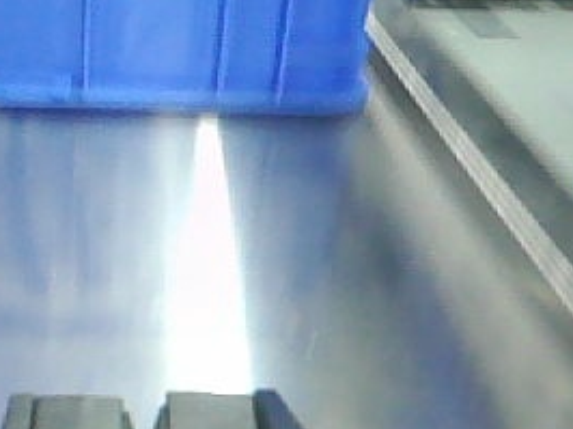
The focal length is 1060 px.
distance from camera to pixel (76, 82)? The depth is 0.491m.
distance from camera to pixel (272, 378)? The depth is 0.333m.
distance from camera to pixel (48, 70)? The depth is 0.487m.
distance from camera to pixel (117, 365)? The depth is 0.327m.
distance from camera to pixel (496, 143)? The depth is 0.499m.
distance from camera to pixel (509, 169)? The depth is 0.480m.
